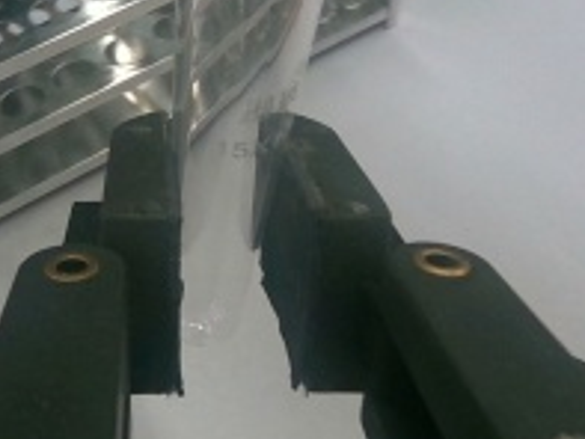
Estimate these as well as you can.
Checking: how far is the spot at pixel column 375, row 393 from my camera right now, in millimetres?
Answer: 84 millimetres or so.
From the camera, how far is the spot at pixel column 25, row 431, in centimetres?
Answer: 5.1 centimetres, roughly.
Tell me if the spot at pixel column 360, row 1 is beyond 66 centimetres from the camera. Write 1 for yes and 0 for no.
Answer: 0
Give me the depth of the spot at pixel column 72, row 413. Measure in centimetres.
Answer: The camera is 5.3 centimetres from the spot at pixel column 72, row 413.
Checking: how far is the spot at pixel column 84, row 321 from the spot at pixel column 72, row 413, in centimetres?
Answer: About 1.2 centimetres apart.
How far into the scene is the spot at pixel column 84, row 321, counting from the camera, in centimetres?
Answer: Close to 6.4 centimetres.
